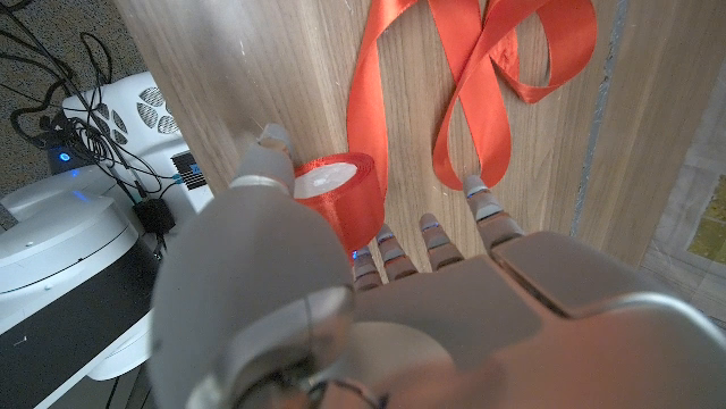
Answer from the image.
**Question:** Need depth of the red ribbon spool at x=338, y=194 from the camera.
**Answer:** The red ribbon spool at x=338, y=194 sits about 16.1 cm away.

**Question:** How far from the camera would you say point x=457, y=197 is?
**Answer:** Depth: 30.5 cm.

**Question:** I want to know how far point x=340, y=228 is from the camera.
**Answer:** Estimated at 16.7 cm.

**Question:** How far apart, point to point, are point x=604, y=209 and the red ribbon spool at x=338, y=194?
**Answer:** Looks like 50.9 cm.

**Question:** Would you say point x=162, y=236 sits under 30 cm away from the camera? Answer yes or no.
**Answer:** no

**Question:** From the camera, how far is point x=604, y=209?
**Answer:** Its depth is about 43.0 cm.

